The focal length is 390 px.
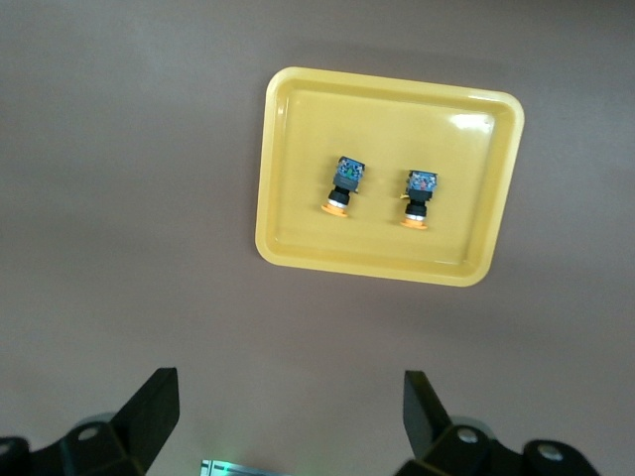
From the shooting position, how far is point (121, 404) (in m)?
0.646

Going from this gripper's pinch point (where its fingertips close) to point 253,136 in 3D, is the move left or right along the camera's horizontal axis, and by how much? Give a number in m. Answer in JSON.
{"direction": "left", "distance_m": 0.081}

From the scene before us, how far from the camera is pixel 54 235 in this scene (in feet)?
1.882

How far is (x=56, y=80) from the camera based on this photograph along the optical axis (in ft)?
1.698

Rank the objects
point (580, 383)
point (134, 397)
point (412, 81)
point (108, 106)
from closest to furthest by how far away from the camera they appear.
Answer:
1. point (134, 397)
2. point (412, 81)
3. point (108, 106)
4. point (580, 383)

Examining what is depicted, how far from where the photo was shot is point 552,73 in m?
0.496

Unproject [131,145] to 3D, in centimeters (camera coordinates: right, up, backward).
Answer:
(-26.5, 13.3, -53.7)

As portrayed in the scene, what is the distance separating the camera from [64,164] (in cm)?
54.6

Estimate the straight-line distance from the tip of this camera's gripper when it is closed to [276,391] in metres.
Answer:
0.506

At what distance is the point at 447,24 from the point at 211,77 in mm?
315

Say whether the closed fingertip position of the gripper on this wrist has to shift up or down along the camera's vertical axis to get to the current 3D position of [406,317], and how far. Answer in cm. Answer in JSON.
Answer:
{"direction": "down", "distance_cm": 6.0}

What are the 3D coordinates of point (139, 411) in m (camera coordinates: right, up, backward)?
(-0.056, -0.053, -0.118)

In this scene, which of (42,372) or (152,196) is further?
(42,372)

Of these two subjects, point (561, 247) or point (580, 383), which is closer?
point (561, 247)

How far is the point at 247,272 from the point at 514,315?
41.1 cm

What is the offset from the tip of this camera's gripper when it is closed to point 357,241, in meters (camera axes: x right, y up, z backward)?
(0.066, 0.057, -0.399)

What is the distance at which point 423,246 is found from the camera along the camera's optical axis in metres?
0.561

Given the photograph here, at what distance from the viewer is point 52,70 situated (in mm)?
515

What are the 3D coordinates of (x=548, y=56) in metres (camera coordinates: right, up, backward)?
(0.295, 0.237, -0.491)

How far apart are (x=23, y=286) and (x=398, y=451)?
0.667 m

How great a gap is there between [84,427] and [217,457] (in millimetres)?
659

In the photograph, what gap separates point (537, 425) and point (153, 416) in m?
0.697

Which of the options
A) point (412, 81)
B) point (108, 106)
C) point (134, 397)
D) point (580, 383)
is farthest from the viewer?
point (580, 383)

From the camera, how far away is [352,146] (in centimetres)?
52.9

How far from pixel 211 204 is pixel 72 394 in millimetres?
418

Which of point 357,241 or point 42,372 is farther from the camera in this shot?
point 42,372

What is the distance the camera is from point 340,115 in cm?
51.9
